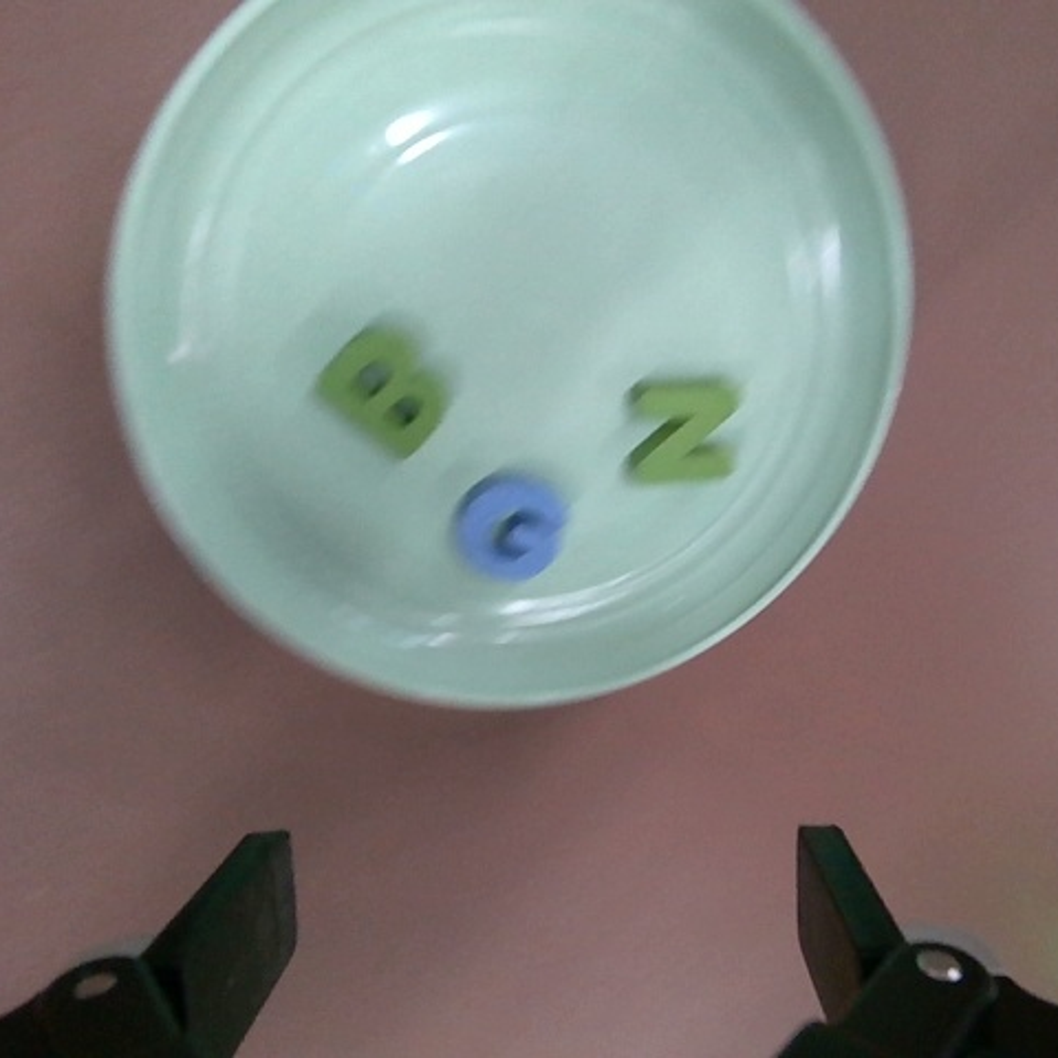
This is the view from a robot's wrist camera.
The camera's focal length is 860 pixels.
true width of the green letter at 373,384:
1.2 inches
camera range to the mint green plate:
8.7 inches
